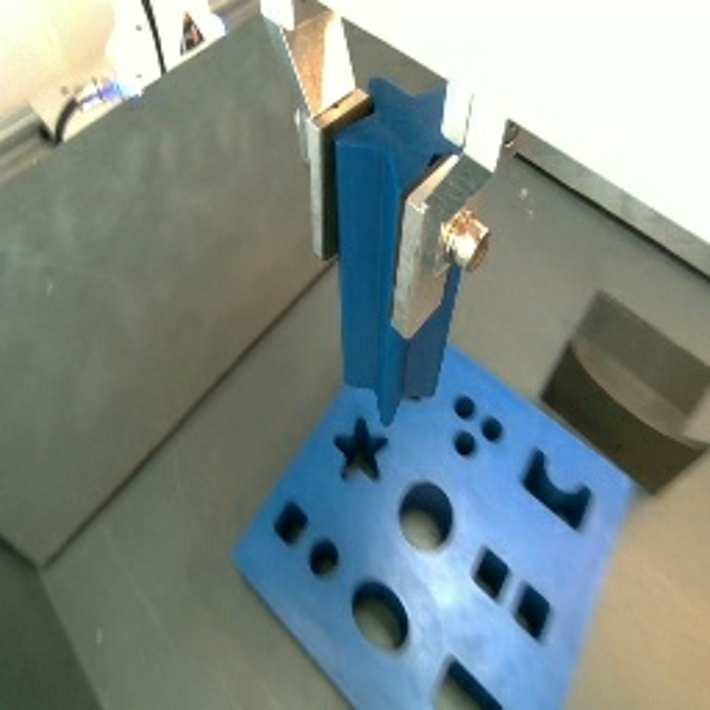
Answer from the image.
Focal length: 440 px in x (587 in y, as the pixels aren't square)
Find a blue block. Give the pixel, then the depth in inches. (428, 531), 15 inches
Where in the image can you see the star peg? (384, 237)
